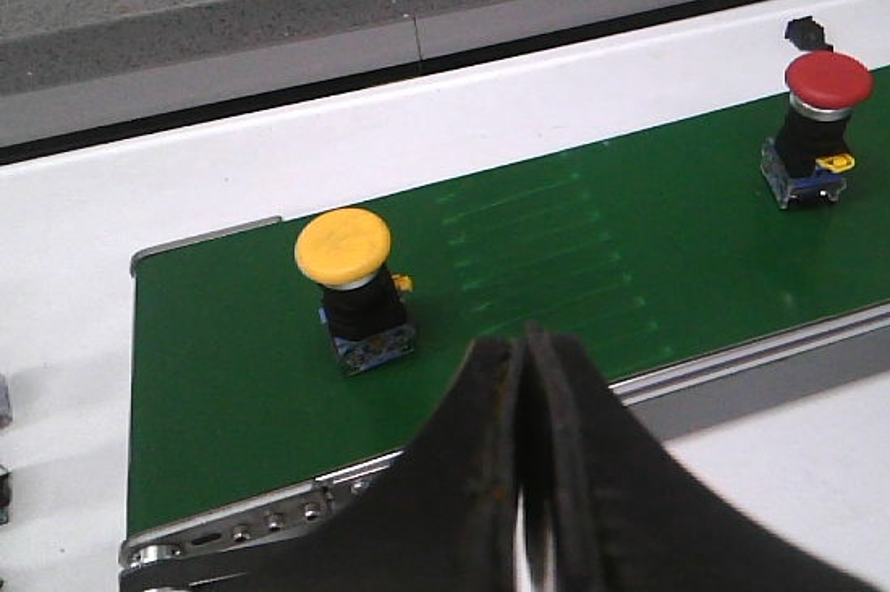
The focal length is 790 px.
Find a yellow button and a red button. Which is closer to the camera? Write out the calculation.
Yellow button: at (343, 246), depth ≈ 31.3 cm
Red button: at (826, 80), depth ≈ 36.1 cm
Comparison: 31.3 < 36.1
Answer: yellow button
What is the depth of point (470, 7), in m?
0.578
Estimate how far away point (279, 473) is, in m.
0.330
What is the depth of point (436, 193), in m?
0.432
